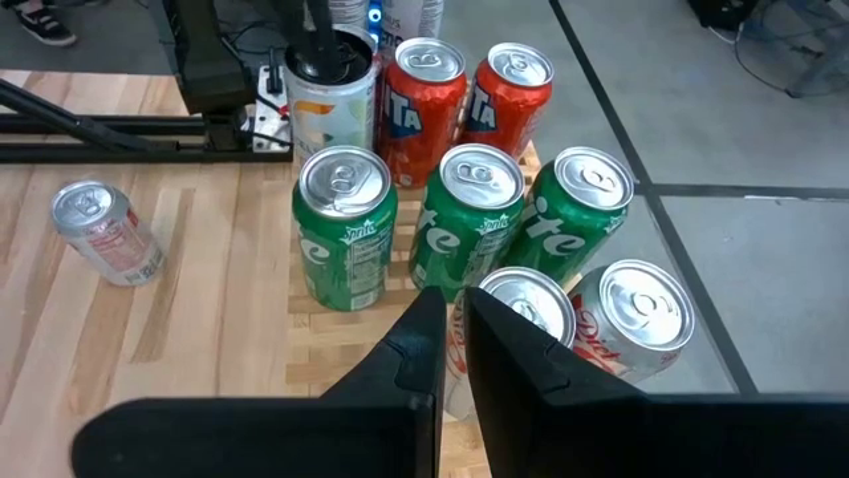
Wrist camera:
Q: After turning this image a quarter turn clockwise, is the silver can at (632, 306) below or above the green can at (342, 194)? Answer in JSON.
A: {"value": "below"}
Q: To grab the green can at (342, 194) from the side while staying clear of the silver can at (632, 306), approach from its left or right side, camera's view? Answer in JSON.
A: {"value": "left"}
